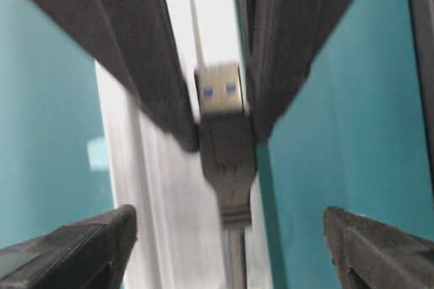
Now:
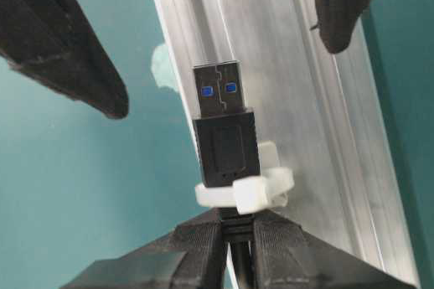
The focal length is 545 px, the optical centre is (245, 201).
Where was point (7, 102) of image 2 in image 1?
out of view
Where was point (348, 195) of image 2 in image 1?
[204, 48]
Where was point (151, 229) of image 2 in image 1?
[41, 74]
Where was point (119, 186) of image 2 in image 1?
[20, 34]
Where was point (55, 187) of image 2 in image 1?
out of view
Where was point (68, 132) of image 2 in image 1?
out of view
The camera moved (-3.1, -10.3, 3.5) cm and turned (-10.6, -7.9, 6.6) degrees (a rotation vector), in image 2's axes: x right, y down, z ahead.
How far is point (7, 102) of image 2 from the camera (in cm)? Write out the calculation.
Same point in image 1: out of view, so can't triangulate
Estimated depth ~ 20.0 cm
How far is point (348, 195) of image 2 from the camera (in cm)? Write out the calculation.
Same point in image 1: (204, 48)
Lens distortion: small
Without the rotation = (204, 48) rotated by (10.6, 7.9, -6.6) degrees = (254, -65)
Parallax in y = -65 - 195 = -260 px
Pixels from centre = -65 - 201 = -266 px
Depth = (focal length * move down - pixels from centre * move ahead) / parallax = (545 * (-10.3) - (-266) * 3.5) / (-260) = (-5613.5 - (-931)) / (-260) = -4682.5 / (-260) = 18.0 cm
